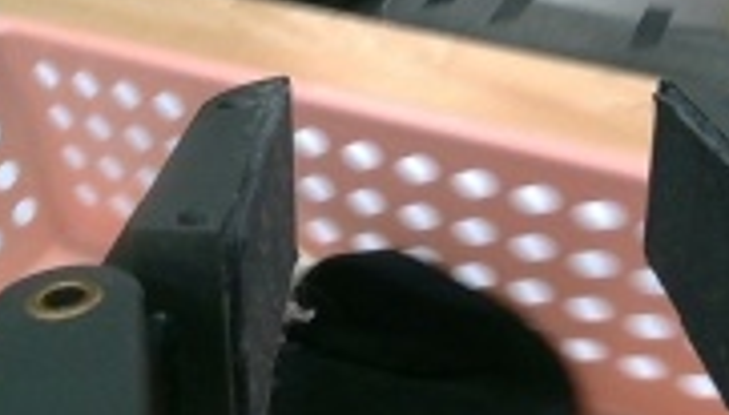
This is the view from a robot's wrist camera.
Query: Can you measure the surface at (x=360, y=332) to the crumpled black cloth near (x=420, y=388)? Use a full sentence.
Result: The direct distance between the surface at (x=360, y=332) and the crumpled black cloth near (x=420, y=388) works out to 0.024 m.
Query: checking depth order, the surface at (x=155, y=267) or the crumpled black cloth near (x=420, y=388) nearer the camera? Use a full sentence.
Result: The nearer to the camera, of the surface at (x=155, y=267) and the crumpled black cloth near (x=420, y=388), is the surface at (x=155, y=267).
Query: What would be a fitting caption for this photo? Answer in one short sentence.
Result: A gripper's open jaws reach toward a soft black item in a pink basket.
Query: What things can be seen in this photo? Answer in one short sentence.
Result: A pink basket with holes, a black cloth-like item, two dark gripper jaws and a light wooden surface are in view.
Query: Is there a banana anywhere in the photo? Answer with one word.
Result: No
